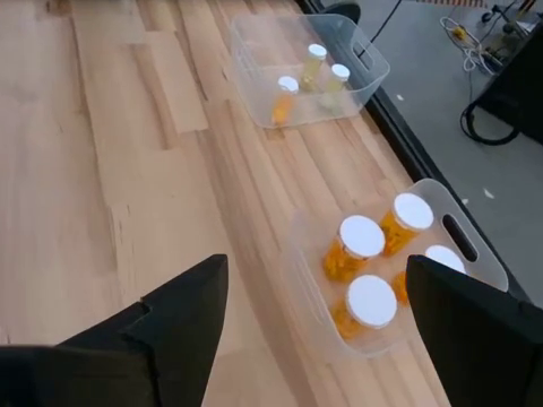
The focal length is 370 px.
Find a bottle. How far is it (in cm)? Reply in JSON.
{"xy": [359, 242], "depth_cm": 34.3}
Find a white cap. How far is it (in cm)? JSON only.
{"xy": [371, 300], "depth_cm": 32.0}
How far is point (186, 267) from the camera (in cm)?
36.5
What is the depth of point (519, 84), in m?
2.086
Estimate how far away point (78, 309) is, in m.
0.319
